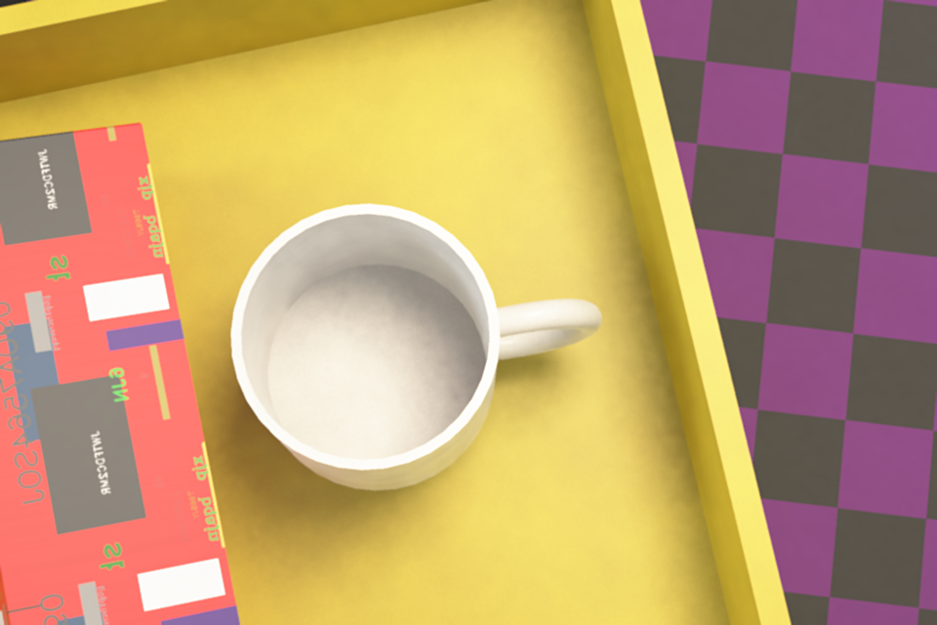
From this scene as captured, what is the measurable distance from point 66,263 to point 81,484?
74 millimetres

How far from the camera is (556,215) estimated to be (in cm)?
71.4

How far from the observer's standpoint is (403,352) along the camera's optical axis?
0.702 m

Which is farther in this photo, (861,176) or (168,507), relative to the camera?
(861,176)

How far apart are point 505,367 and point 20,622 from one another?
0.655ft

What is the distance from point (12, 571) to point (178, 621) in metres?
0.055

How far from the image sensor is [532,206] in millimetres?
715

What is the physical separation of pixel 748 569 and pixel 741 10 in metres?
0.227

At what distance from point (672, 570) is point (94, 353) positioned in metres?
0.221

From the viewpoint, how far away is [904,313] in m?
0.711

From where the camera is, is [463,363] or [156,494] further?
[463,363]

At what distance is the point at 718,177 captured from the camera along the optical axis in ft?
2.362

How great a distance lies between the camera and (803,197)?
71.9 centimetres

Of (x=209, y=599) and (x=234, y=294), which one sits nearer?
(x=209, y=599)

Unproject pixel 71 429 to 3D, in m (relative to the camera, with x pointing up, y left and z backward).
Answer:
(-0.038, 0.129, -0.622)

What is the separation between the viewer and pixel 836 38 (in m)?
0.729

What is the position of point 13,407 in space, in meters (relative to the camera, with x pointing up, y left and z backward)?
(-0.031, 0.147, -0.619)

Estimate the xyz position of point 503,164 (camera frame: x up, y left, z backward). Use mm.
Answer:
(55, -13, -717)

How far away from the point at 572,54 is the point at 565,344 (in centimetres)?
12.0

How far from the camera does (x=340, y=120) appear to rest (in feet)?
2.362

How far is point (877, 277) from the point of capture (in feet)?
2.342
